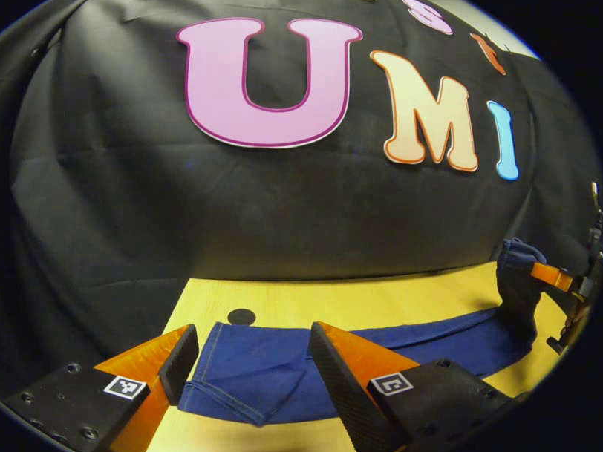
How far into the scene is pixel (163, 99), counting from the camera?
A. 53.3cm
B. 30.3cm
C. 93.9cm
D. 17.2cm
B.
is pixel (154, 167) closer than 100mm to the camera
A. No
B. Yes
A.
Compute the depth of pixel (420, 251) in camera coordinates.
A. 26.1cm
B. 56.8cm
B.
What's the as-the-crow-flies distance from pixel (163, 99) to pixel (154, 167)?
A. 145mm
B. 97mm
A.
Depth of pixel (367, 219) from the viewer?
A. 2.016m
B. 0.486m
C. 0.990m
B.
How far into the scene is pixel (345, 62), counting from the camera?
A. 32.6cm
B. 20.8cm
A.
